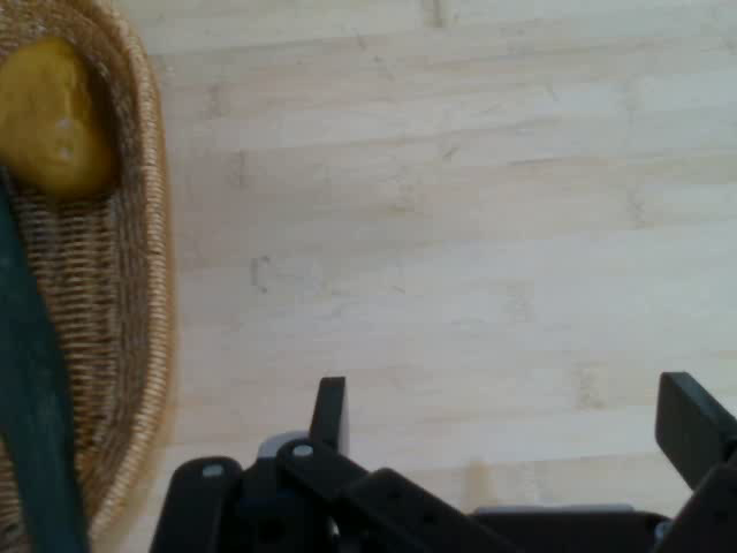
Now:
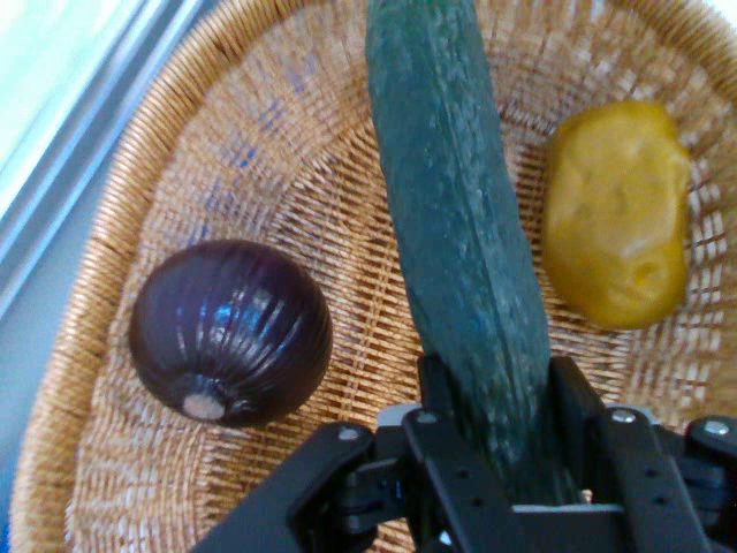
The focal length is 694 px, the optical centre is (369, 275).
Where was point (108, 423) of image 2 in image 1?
out of view
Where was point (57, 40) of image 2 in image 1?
out of view
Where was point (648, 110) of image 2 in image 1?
[49, 40]
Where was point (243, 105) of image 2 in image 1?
out of view
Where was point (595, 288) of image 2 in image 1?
[34, 168]
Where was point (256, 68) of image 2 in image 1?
out of view
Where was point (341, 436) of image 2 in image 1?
out of view
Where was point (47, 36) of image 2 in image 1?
out of view
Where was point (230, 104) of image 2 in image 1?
out of view
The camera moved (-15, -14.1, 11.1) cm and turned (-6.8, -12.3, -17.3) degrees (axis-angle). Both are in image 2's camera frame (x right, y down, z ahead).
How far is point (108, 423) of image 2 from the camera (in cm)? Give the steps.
In image 1: out of view, so can't triangulate
Depth ≈ 29.4 cm
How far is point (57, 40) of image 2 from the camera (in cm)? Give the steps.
In image 1: out of view, so can't triangulate
Depth ≈ 40.1 cm
